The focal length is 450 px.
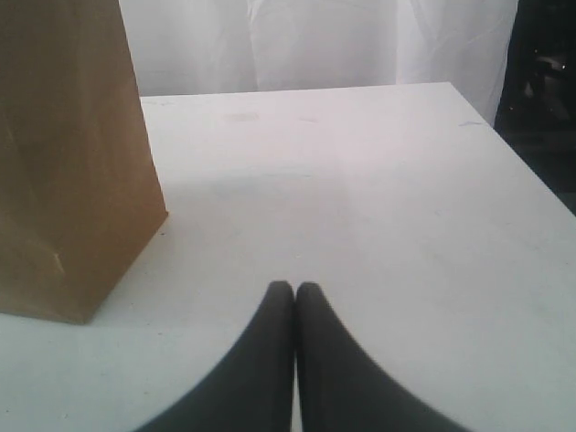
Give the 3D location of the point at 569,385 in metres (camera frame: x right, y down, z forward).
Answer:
(0.168, 0.102, 0.276)

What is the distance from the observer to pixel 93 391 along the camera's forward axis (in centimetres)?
29.2

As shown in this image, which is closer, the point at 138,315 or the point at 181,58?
the point at 138,315

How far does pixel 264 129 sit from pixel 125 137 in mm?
273

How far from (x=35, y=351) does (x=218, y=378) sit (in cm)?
30.2

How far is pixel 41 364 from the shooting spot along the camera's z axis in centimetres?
31.1

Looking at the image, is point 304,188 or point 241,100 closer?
point 304,188

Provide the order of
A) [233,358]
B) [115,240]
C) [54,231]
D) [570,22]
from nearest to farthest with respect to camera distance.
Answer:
[233,358] < [54,231] < [115,240] < [570,22]

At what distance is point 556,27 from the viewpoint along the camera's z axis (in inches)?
56.68

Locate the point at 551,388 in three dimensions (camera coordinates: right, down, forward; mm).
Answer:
(158, 103, 276)

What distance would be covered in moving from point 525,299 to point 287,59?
23.30 inches

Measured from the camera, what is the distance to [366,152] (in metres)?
0.537

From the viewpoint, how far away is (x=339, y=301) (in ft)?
1.121

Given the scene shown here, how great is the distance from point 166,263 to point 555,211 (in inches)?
13.98

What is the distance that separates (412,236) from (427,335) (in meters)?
0.111

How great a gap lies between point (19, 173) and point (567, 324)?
36.6 centimetres

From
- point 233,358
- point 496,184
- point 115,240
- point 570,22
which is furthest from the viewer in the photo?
point 570,22

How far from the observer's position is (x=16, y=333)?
33.5 centimetres

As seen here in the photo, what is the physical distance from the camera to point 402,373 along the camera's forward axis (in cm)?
29.0

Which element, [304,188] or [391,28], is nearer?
[304,188]

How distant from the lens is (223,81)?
0.810m

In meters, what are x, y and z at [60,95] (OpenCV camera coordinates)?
(-0.141, -0.075, 0.280)

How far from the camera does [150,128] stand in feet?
2.069
